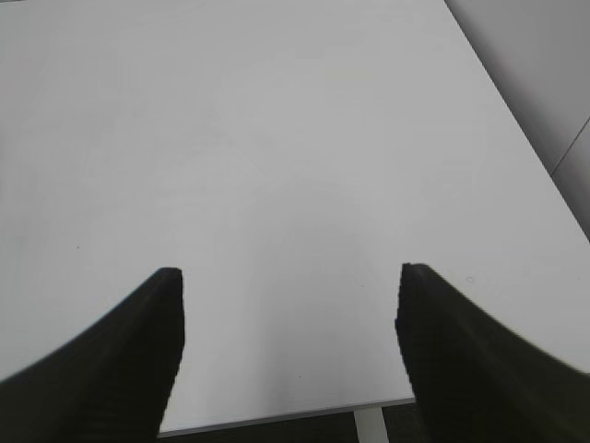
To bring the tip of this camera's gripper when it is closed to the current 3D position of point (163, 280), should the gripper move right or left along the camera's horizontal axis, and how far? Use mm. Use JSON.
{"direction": "left", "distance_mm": 30}

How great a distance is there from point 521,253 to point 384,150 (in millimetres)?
159

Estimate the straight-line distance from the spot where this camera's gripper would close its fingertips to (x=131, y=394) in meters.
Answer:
0.047

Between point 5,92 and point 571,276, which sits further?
point 5,92

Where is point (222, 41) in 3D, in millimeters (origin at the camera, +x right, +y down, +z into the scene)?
(-94, -205, 572)

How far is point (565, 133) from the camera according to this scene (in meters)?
0.464

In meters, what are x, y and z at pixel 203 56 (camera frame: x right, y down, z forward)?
(-0.114, -0.180, 0.554)

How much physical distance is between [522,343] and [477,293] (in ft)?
1.032

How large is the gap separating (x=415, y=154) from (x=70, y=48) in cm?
43.3

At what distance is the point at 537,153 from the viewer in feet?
1.669

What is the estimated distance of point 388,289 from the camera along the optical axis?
0.374 metres

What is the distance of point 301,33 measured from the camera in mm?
584

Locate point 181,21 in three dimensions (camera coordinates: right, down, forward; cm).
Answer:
(-15.2, -23.9, 59.5)

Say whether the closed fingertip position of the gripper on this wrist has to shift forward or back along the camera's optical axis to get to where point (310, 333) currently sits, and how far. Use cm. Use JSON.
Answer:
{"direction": "forward", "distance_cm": 23.0}

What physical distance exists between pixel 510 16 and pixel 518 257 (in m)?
0.297

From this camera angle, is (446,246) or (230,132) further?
(230,132)

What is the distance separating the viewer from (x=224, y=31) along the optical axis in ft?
1.915

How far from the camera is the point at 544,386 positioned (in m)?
0.067

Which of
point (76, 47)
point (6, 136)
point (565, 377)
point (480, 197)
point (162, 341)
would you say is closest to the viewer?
point (565, 377)

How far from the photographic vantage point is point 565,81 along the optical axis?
45.4 cm

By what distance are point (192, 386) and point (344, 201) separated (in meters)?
0.205

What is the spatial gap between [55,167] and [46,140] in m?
0.041

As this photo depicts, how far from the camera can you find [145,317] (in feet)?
0.304

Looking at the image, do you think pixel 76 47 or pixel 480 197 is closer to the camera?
pixel 480 197

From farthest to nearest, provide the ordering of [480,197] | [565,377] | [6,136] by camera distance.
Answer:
[6,136]
[480,197]
[565,377]

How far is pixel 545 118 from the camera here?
0.489 metres

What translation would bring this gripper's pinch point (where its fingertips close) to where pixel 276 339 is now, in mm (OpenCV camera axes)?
(-15, 78, 227)
